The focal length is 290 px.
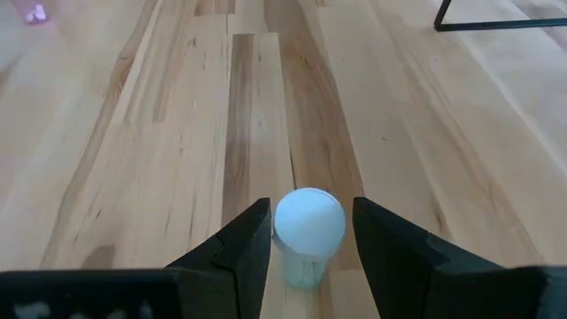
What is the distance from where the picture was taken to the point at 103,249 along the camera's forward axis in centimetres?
15.5

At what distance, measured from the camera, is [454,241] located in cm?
15.8

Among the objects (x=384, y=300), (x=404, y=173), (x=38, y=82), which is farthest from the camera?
(x=38, y=82)

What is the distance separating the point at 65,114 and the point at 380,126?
0.774 feet

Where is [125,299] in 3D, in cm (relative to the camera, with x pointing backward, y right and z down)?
(-3.5, -2.1, 1.7)

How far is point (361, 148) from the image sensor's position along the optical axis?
0.196 meters

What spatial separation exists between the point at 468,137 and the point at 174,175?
0.203 metres

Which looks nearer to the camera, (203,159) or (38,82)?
(203,159)

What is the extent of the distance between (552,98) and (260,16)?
0.269 m

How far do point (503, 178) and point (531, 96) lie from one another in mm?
96

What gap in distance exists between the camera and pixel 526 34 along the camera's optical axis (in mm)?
280

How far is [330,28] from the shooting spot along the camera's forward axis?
0.934ft

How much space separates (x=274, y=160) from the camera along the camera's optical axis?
190 mm

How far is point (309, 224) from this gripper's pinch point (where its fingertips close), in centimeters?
0.9

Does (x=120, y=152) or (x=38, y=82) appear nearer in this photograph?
(x=120, y=152)

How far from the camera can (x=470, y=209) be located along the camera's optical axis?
0.555 feet

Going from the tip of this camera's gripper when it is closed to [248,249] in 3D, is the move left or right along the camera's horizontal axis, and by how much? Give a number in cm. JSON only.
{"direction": "left", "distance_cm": 2.0}

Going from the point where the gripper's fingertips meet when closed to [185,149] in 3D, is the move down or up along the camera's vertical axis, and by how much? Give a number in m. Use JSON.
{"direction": "up", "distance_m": 0.026}

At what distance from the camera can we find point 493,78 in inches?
9.45

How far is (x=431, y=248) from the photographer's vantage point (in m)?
0.066

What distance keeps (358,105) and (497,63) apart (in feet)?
0.468

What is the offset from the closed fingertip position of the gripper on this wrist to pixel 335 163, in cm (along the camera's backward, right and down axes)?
(-8.0, 2.0, -1.7)

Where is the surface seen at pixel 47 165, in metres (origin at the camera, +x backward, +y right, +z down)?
(-0.187, -0.160, 0.003)

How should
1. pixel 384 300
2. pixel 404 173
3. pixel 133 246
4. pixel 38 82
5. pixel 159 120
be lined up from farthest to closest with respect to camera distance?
pixel 38 82, pixel 159 120, pixel 404 173, pixel 133 246, pixel 384 300

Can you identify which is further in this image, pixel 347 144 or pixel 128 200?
pixel 347 144

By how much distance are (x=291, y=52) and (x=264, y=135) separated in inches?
3.98

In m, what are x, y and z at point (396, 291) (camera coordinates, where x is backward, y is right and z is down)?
(-0.073, 0.027, 0.033)
